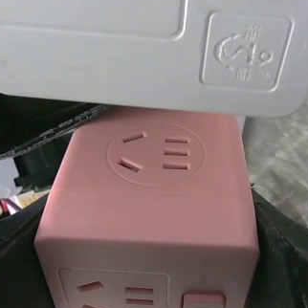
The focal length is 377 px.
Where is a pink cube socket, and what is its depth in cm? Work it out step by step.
Location: (151, 221)
Edge pixels: (41, 219), (256, 233)
Size in pixels = √((256 - 41)² + (233 - 219)²) = 215 px
True size ≈ 5.6 cm
Distance from the camera = focal length × true size / size in pixels = 377 × 5.6 / 215 = 9.8 cm
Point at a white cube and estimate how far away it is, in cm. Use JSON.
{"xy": [142, 1], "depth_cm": 6.4}
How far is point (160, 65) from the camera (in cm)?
7.0
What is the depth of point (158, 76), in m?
0.071
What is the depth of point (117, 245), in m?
0.094
